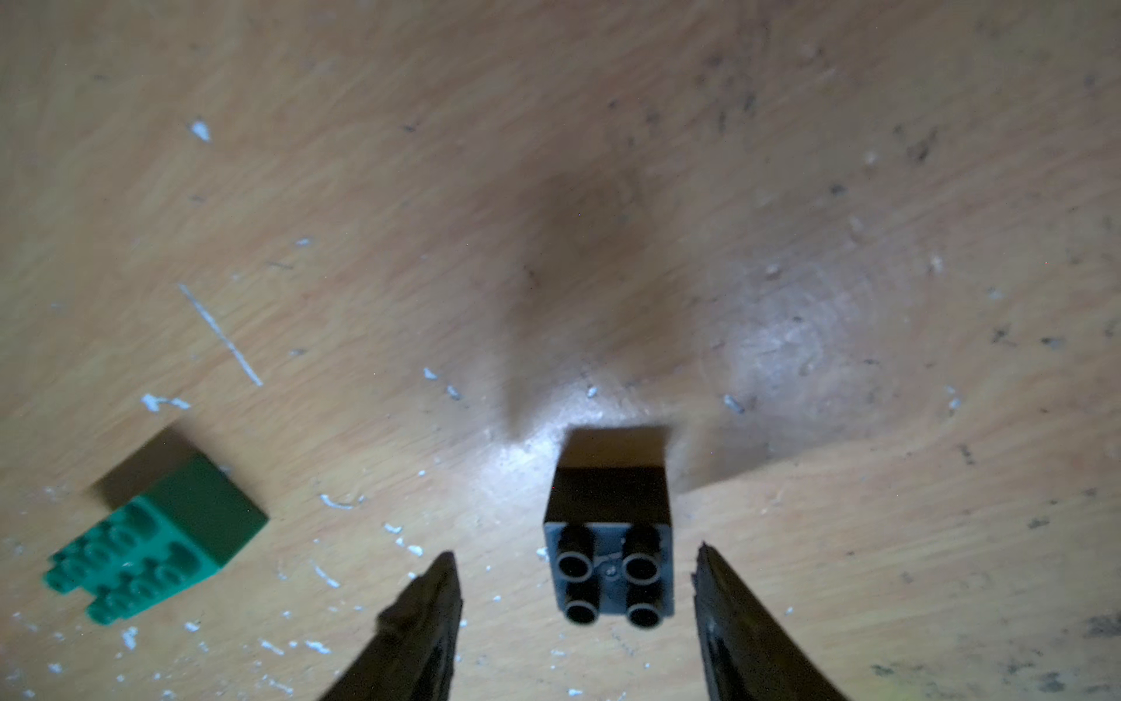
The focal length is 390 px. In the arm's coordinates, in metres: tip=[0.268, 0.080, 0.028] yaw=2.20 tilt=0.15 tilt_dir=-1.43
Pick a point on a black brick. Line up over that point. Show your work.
Black brick: at (609, 570)
Going straight down, the gripper lands at: (569, 571)
Offset right in the image: about 0.010 m
Offset up in the image: about 0.000 m
Image right, in the arm's axes = (cos(yaw), sin(yaw)) = (cos(2.20), sin(2.20)) = (-0.589, 0.808)
Image up, in the arm's axes = (-sin(yaw), cos(yaw)) = (-0.808, -0.589)
Move = offset right * image right + offset up * image up = 0.010 * (-0.589, 0.808) + 0.000 * (-0.808, -0.589) = (-0.006, 0.008) m
Target = tip + move = (0.268, 0.080) + (-0.006, 0.008) = (0.262, 0.088) m
Distance to move = sqrt((-0.006)^2 + 0.008^2) = 0.010 m
Lined up before moving (within 0.02 m)? 0.010 < 0.02, so yes
